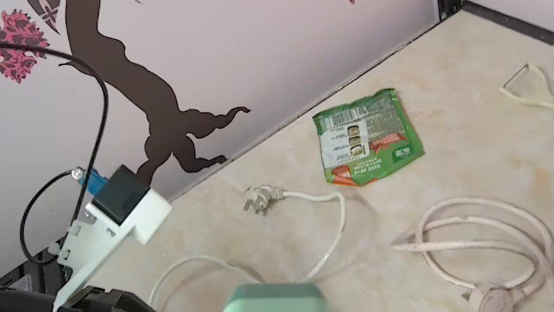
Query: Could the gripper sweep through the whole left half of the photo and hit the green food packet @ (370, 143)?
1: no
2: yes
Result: 1: no
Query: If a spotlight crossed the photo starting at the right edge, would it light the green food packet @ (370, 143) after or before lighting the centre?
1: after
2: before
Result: 2: before
